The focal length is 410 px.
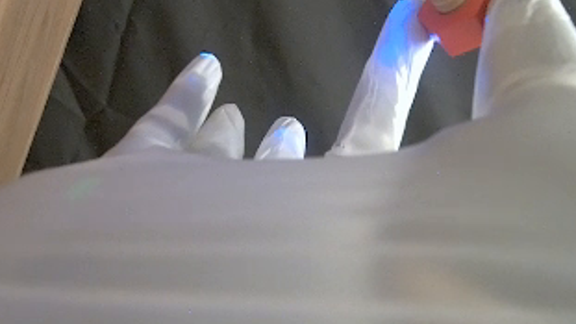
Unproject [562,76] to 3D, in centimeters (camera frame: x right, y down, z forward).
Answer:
(5.5, -1.6, 8.2)

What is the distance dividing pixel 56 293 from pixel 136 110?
496 millimetres

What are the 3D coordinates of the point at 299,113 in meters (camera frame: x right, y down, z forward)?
(0.015, -0.062, 0.555)

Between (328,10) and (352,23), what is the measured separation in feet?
0.12

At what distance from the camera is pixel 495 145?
0.07 meters

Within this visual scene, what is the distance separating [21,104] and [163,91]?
0.16 meters

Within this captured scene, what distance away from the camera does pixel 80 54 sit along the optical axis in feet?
1.61

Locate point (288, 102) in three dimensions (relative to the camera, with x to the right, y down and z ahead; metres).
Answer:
(0.000, -0.075, 0.548)

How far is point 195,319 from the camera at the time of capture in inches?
2.24

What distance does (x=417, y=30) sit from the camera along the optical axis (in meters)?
0.13

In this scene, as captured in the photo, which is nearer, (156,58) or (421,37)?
(421,37)

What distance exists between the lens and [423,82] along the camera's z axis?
58.1cm

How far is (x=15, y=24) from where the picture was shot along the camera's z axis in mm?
339

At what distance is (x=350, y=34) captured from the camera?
542mm

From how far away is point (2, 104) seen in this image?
37.7cm

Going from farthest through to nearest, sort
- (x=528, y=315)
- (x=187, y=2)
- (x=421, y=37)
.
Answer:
(x=187, y=2)
(x=421, y=37)
(x=528, y=315)

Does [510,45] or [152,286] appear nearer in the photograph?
[152,286]

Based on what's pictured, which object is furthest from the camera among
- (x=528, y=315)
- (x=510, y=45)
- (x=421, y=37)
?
(x=421, y=37)

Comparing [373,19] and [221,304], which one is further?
[373,19]

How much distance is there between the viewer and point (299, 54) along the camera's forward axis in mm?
534

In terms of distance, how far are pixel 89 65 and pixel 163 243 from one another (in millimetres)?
502

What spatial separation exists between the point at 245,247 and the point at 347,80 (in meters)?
0.51

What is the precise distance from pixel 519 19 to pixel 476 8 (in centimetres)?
2.4
